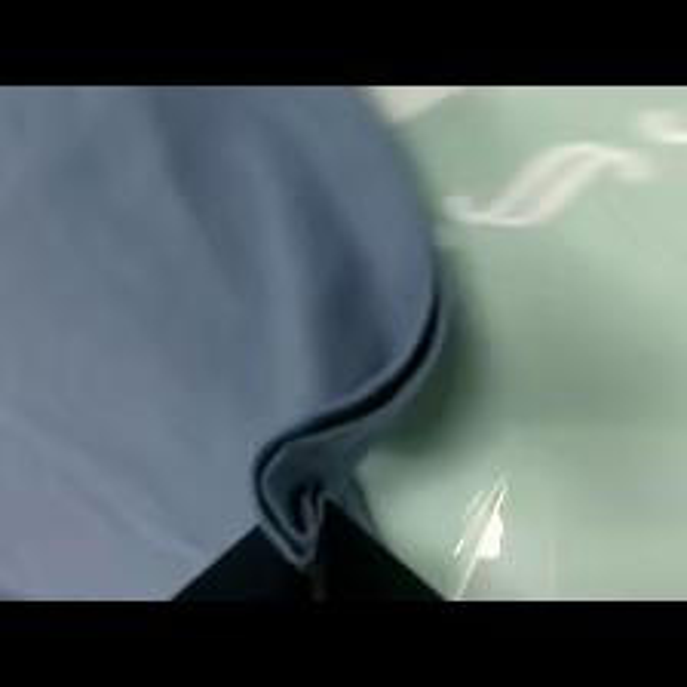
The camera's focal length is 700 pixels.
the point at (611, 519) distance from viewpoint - 158 millimeters
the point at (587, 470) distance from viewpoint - 156 millimeters
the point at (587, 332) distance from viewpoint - 140 millimeters
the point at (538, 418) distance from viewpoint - 156 millimeters
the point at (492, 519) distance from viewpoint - 178 millimeters
